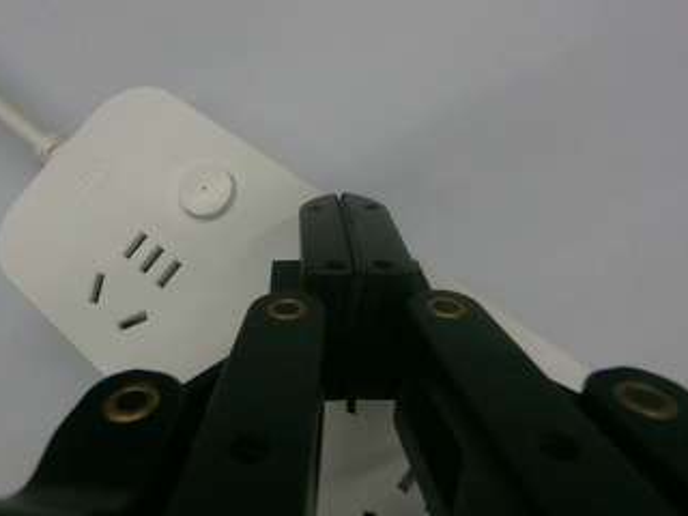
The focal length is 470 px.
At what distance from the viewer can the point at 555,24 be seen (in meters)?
0.161

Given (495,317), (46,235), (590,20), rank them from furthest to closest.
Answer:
1. (590,20)
2. (46,235)
3. (495,317)

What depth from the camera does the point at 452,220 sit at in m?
0.144

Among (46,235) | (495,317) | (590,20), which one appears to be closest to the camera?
(495,317)

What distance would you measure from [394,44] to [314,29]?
0.098 ft

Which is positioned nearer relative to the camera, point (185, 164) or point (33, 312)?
point (185, 164)

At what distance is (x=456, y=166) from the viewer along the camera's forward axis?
149mm

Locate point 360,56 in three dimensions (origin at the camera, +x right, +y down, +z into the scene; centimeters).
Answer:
(0.5, -7.1, 16.4)

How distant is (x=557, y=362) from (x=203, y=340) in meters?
0.076

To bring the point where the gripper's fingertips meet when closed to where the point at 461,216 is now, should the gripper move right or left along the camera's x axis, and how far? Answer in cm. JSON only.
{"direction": "right", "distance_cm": 3.4}

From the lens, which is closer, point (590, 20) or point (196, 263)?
point (196, 263)

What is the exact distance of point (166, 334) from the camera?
0.108m

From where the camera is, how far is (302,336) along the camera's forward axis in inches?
2.74

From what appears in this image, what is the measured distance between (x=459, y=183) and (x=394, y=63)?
50 mm

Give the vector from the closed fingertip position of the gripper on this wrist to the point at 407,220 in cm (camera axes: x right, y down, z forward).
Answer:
(1.8, -1.4, 3.3)

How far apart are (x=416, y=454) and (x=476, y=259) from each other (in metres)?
0.075

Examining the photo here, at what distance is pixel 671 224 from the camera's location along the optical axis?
5.41 inches

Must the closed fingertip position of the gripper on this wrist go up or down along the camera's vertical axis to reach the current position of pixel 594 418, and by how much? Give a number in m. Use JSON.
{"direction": "down", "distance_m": 0.019}

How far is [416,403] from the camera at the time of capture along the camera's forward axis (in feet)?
0.252

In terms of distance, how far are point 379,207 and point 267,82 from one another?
84mm

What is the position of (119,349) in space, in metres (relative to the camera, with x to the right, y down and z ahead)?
(-0.054, 0.022, 0.108)

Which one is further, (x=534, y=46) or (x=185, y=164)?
(x=534, y=46)

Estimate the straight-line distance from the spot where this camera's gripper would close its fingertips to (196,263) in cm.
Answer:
3.7

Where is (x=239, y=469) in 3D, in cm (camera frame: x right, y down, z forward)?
(-1.1, 2.2, 4.7)

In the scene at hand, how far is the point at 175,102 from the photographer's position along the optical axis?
12.8cm

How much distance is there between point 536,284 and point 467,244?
0.072 feet

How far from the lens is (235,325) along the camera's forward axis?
10.7cm
